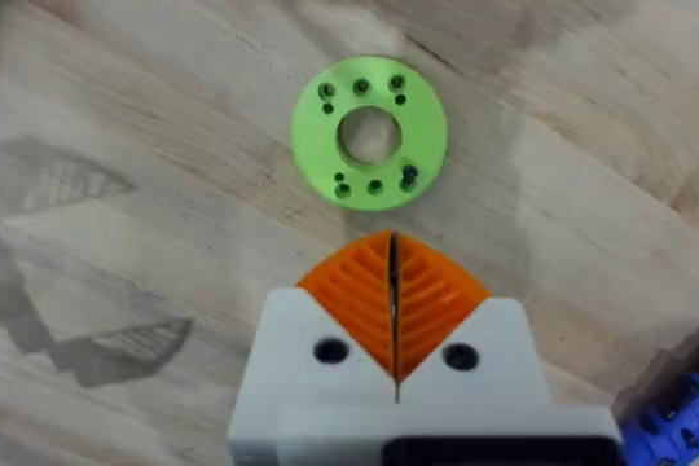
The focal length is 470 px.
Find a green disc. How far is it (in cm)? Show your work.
Location: (368, 82)
Endpoints: (291, 133), (447, 133)
Size in pixels = 447 − 291 = 156 px
Physical size ≈ 8.8 cm
Distance from the camera = focal length × physical size / size in pixels = 470 × 8.8 / 156 = 26.5 cm
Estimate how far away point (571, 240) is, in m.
0.318
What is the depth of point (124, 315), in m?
0.335
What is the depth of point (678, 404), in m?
0.340
